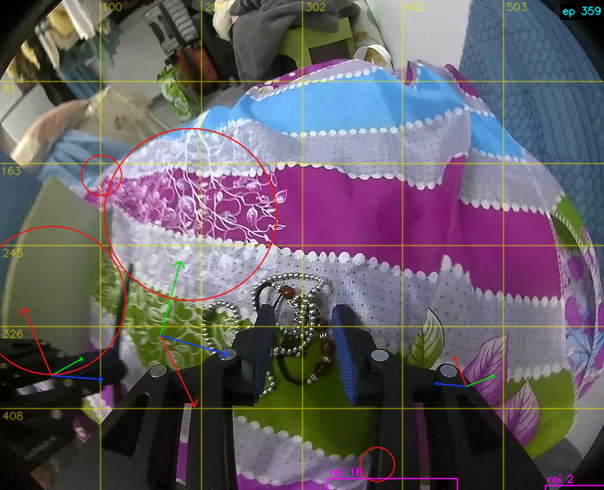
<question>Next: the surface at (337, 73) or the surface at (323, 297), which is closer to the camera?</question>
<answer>The surface at (323, 297) is closer to the camera.</answer>
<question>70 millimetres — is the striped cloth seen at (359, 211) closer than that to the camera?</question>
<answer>No.</answer>
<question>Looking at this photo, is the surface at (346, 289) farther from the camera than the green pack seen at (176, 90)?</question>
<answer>No.</answer>
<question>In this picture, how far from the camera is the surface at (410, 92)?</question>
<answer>135 millimetres, roughly.</answer>
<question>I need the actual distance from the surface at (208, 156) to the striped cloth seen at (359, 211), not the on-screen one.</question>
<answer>Just about 161 millimetres.</answer>
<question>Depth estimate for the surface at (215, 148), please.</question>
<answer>It's 208 millimetres away.</answer>
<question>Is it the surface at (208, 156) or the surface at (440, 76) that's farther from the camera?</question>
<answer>It would be the surface at (208, 156).</answer>
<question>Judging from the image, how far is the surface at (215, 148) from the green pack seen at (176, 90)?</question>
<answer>Estimated: 1219 millimetres.</answer>
